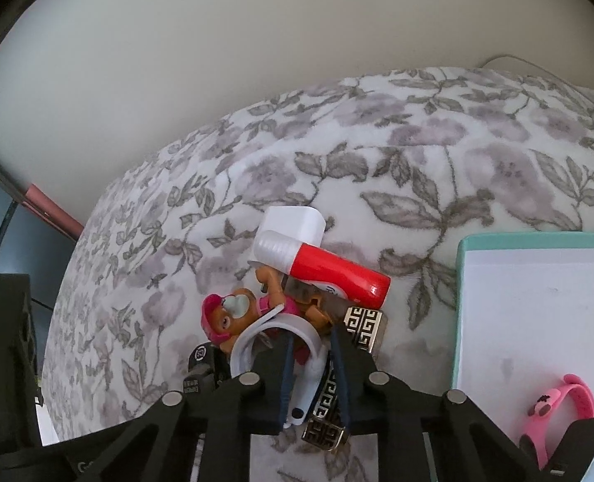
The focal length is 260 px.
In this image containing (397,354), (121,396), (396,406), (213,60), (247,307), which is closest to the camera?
(396,406)

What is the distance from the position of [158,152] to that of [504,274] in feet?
2.040

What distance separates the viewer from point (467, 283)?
0.118 m

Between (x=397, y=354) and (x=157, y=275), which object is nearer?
(x=397, y=354)

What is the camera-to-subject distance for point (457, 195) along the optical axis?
0.149m

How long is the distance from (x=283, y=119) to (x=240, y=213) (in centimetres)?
14.9

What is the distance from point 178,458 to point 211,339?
9.9 cm

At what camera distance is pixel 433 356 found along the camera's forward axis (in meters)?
0.110

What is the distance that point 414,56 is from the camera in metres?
0.262

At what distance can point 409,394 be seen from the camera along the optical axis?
0.206 feet

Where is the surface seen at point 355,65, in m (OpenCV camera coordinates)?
(0.080, -0.260, 0.302)

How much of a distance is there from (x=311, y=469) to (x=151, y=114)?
0.629m

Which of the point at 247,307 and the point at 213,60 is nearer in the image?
the point at 247,307

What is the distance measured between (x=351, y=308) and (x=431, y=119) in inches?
7.41

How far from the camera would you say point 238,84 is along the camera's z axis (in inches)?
14.54

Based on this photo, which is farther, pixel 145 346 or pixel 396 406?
pixel 145 346

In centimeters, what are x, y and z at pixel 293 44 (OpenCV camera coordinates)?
(-1.0, -29.3, 29.6)

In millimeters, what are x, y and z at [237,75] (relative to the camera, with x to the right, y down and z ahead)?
(-103, -280, 354)

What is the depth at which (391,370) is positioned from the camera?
0.117 m

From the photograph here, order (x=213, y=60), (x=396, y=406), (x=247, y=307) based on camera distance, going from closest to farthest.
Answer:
(x=396, y=406) < (x=247, y=307) < (x=213, y=60)

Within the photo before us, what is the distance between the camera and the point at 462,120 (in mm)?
179

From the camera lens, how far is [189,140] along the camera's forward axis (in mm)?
425

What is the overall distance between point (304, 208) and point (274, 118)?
207mm
